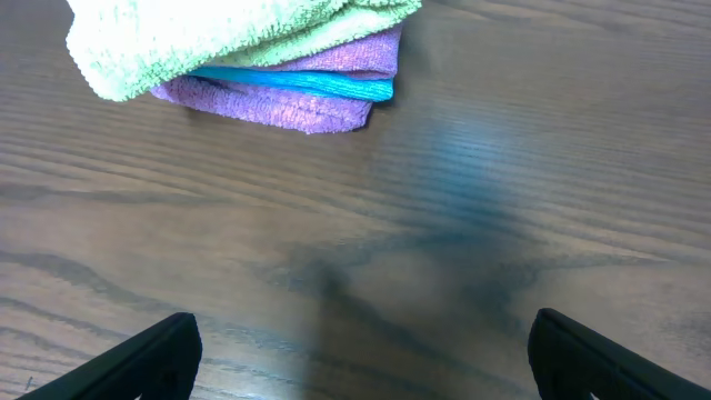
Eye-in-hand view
How far from the tips of my gripper is the pink-purple cloth @ [293, 95]? Reply in plain English.
Answer:
The separation between the fingertips and the pink-purple cloth @ [293, 95] measures 17.2 cm.
Say the move that gets the fingers lined up with the fluffier yellow-green terry cloth @ [222, 40]. Reply in plain English.
Answer:
In the plane at right angles to the fingers, the tool must move to align with the fluffier yellow-green terry cloth @ [222, 40] by 6.1 cm to the left and 6.6 cm up.
How far forward is the fluffier yellow-green terry cloth @ [222, 40], measured from the fingertips along where the gripper points? Reply in plain English.
Answer:
The gripper's remaining advance to be level with the fluffier yellow-green terry cloth @ [222, 40] is 10.7 cm.
